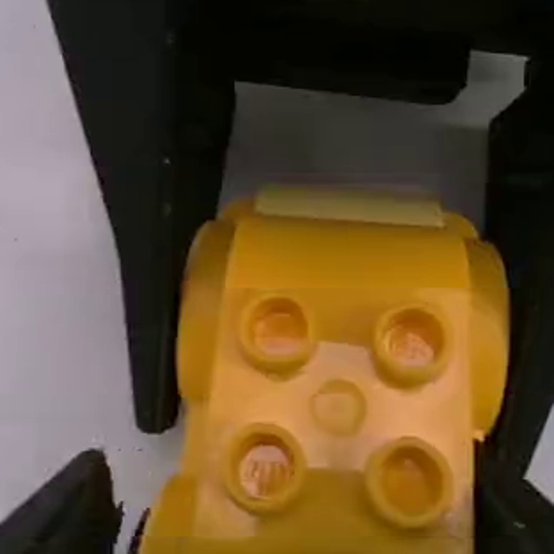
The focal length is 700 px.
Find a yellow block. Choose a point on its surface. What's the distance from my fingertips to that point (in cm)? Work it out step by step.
Where the fingertips would meet: pixel (281, 482), depth ≈ 9.5 cm
Yellow block: pixel (343, 347), depth ≈ 9.1 cm
Ahead = object depth - fingertip depth = 9.1 - 9.5 = -0.4 cm
Right of the fingertips ≈ 0.8 cm
Down from the fingertips ≈ -1.9 cm
Straight-line distance = √(ahead² + right² + down²) = √((-0.4)² + 0.8² + (-1.9)²) = 2.1 cm
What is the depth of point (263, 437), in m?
0.084
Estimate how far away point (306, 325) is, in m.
0.089
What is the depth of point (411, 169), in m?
0.166
